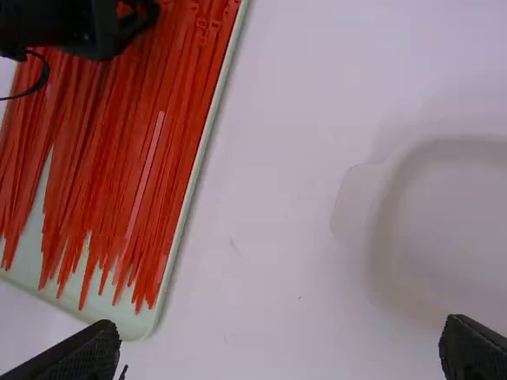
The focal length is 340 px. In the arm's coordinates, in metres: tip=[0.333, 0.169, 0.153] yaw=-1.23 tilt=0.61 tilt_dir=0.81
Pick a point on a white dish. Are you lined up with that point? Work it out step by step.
White dish: at (469, 235)
Spot straight below the gripper: (352, 274)
Offset right in the image ~ 0.085 m
Offset up in the image ~ 0.029 m
Image right, in the arm's axes = (cos(yaw), sin(yaw)) = (cos(-1.23), sin(-1.23)) = (0.334, -0.942)
Image up, in the arm's axes = (-sin(yaw), cos(yaw)) = (0.942, 0.334)
Move = offset right * image right + offset up * image up = 0.085 * (0.334, -0.942) + 0.029 * (0.942, 0.334) = (0.056, -0.070) m
New position = tip + move = (0.333, 0.169) + (0.056, -0.070) = (0.389, 0.099) m
Length of the move = sqrt(0.056**2 + (-0.070)**2) = 0.090 m
Lined up (within 0.02 m)? 0.090 >= 0.02, so no
